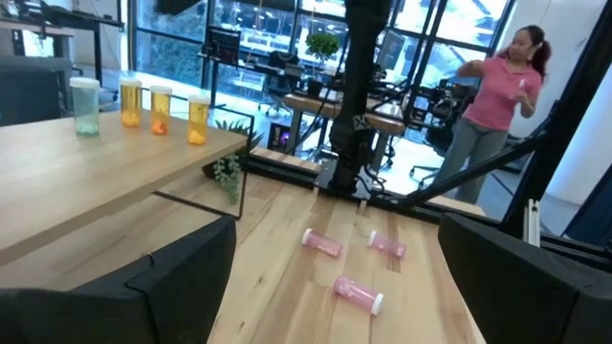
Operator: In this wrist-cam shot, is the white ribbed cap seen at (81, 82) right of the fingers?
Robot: no
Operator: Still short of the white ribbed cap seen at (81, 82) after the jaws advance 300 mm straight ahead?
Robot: no
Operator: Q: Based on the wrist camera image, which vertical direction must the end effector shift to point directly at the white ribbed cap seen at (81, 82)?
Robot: Go up to aim at the white ribbed cap seen at (81, 82).
